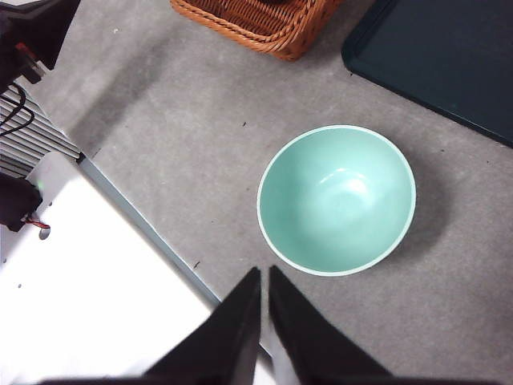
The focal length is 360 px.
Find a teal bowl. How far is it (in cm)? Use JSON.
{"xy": [335, 200], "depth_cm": 32.8}
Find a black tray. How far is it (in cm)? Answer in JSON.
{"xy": [441, 52], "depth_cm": 33.3}
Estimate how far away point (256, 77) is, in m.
0.412
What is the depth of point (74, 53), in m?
0.570
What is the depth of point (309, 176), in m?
0.328
